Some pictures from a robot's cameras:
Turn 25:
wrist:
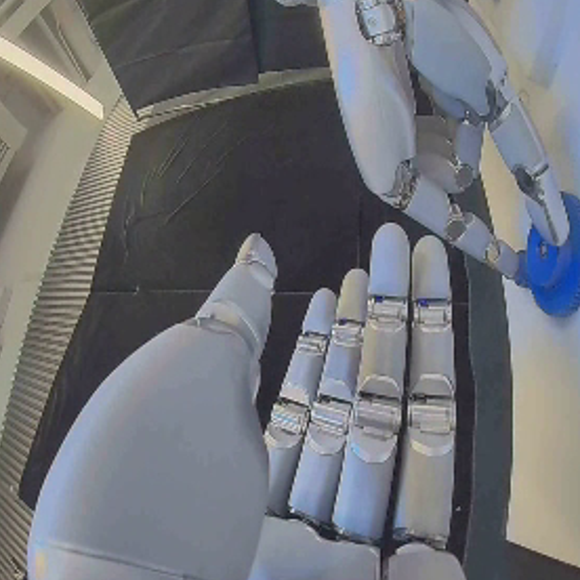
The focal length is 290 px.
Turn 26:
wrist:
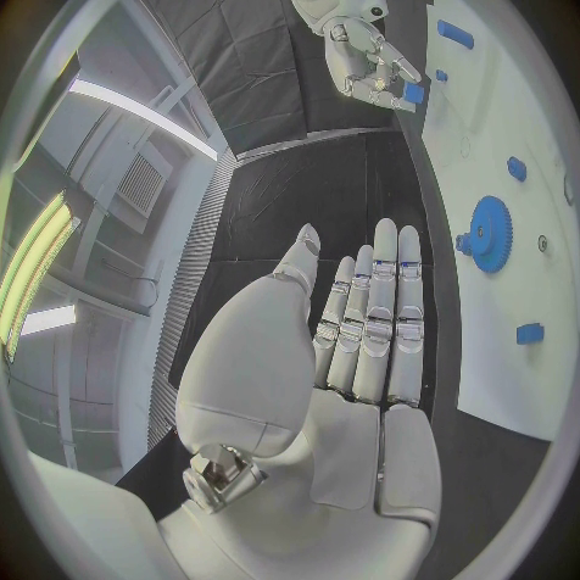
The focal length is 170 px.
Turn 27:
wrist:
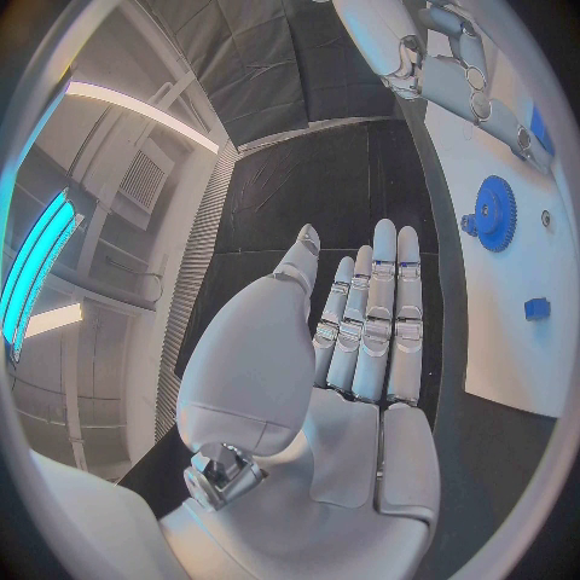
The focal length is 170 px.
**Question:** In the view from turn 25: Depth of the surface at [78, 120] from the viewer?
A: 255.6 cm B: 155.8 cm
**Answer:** B: 155.8 cm

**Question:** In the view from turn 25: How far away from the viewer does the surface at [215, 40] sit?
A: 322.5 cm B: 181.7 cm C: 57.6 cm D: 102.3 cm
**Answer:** D: 102.3 cm

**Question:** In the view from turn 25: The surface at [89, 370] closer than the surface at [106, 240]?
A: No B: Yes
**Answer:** B: Yes

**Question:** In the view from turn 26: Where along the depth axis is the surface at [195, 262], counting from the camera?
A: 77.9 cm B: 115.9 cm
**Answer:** B: 115.9 cm

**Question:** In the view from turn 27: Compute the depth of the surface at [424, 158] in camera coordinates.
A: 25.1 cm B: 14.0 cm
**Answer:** A: 25.1 cm

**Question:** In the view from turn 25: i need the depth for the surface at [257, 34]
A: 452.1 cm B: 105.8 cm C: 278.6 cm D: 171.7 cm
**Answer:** B: 105.8 cm

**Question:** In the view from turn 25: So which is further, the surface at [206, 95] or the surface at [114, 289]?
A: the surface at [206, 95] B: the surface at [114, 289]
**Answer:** A: the surface at [206, 95]

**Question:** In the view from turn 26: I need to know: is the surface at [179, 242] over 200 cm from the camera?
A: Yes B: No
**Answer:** B: No

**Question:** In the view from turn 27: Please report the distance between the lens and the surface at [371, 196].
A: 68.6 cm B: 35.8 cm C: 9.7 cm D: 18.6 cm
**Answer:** A: 68.6 cm

